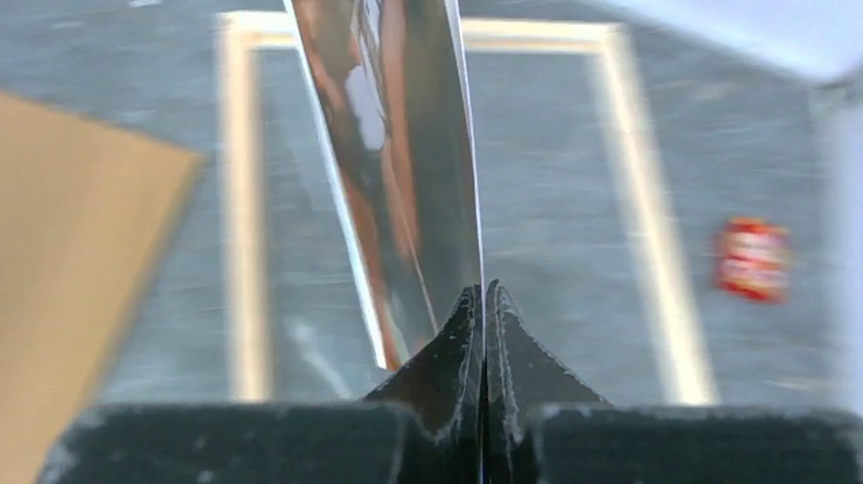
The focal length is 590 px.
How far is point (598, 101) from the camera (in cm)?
53.1
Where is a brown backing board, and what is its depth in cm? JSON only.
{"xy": [49, 192], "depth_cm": 38.4}
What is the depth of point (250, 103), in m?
0.438
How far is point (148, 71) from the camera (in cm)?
43.0
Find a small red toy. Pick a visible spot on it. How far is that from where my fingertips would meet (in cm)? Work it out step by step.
Where the fingertips would meet: at (485, 298), depth: about 15.0 cm
Small red toy: at (754, 242), depth: about 51.2 cm
Ahead = object depth - fingertip depth = 51.2 - 15.0 = 36.2 cm
Right of the fingertips: about 22.9 cm
Down from the fingertips: about -0.7 cm
Total distance = sqrt(ahead^2 + right^2 + down^2) = sqrt(36.2^2 + 22.9^2 + (-0.7)^2) = 42.8 cm
